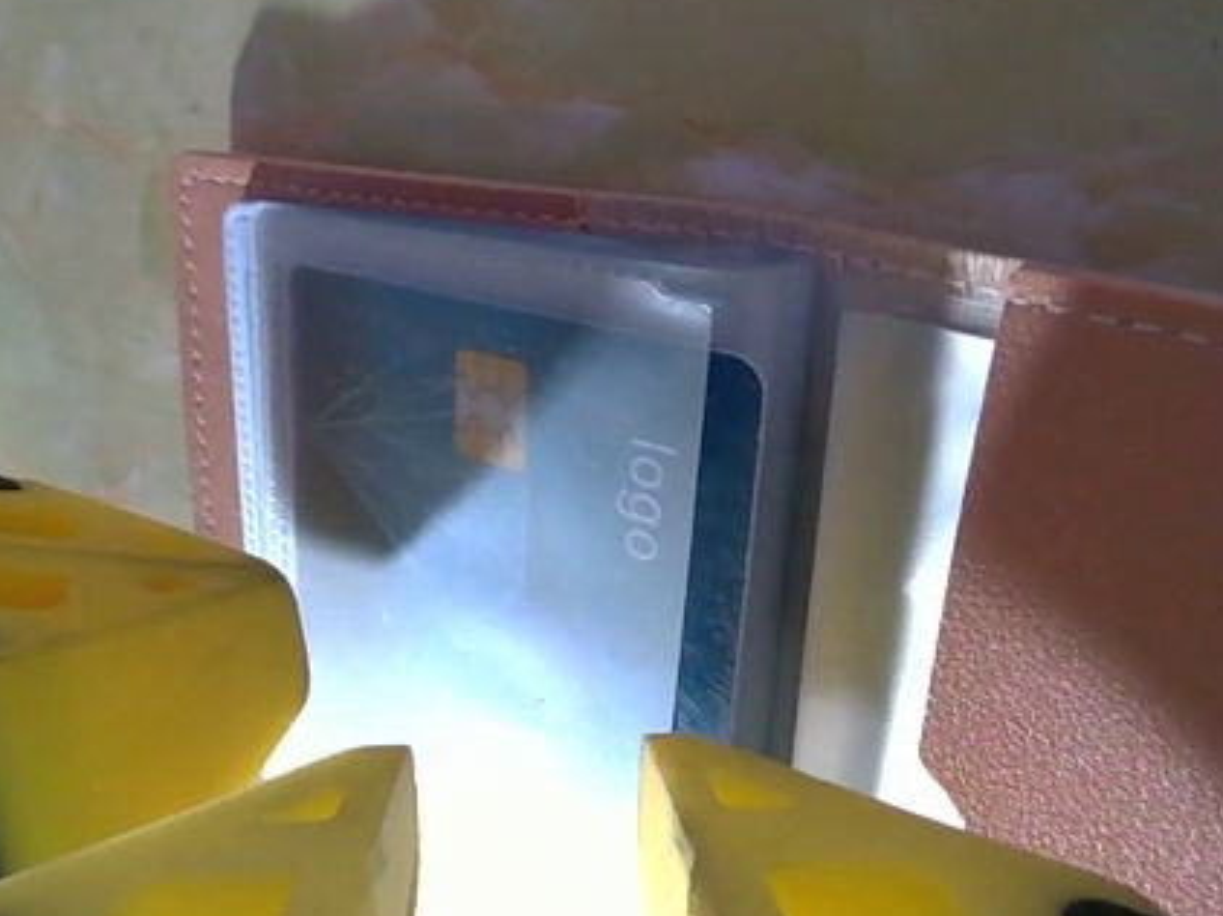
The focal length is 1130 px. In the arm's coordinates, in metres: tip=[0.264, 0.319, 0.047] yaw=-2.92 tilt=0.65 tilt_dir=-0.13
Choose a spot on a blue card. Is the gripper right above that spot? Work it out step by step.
Blue card: pixel (528, 453)
Going straight down, the gripper lands at: (632, 703)
Offset right in the image ≈ -0.011 m
Offset up in the image ≈ 0.023 m
Image right, in the arm's axes = (cos(yaw), sin(yaw)) = (cos(-2.92), sin(-2.92)) = (-0.976, -0.220)
Image up, in the arm's axes = (-sin(yaw), cos(yaw)) = (0.220, -0.976)
Move = offset right · image right + offset up · image up = -0.011 · (-0.976, -0.220) + 0.023 · (0.220, -0.976) = (0.016, -0.020) m
New position = tip + move = (0.264, 0.319) + (0.016, -0.020) = (0.280, 0.299) m
Distance to move = √(0.016² + (-0.020)²) = 0.026 m
Lined up (within 0.02 m)? 0.026 ≥ 0.02, so no
